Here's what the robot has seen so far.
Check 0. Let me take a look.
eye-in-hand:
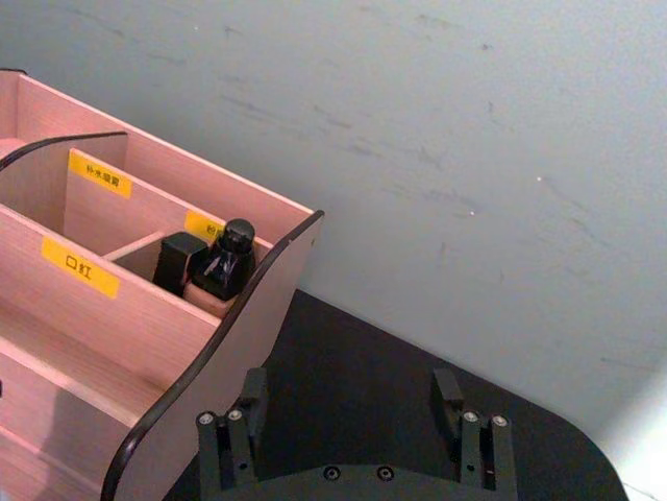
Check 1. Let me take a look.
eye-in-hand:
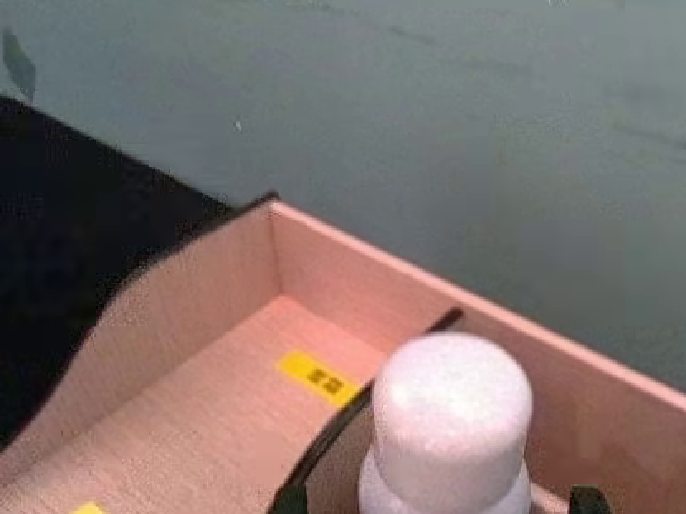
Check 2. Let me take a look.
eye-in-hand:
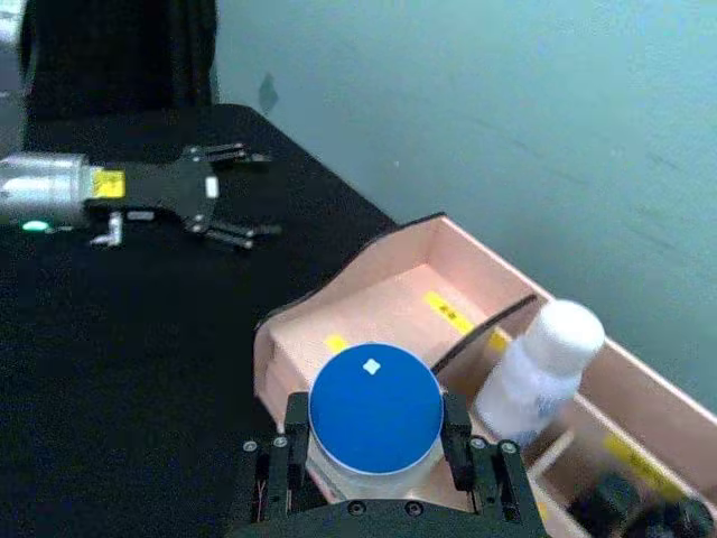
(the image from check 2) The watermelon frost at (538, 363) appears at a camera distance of 24 centimetres.
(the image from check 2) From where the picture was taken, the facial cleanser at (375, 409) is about 15 centimetres away.
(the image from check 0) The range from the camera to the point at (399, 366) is 40 centimetres.
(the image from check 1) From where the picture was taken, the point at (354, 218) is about 47 centimetres away.
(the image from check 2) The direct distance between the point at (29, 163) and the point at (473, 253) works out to 35 centimetres.
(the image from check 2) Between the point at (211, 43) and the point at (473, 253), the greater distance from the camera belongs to the point at (211, 43).
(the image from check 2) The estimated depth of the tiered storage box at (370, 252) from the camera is 36 centimetres.
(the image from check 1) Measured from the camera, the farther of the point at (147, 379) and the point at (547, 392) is the point at (147, 379).
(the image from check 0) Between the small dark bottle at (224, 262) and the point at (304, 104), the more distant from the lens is the point at (304, 104).
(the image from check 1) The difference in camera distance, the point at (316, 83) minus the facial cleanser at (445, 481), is 29 centimetres.
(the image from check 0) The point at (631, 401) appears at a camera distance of 40 centimetres.
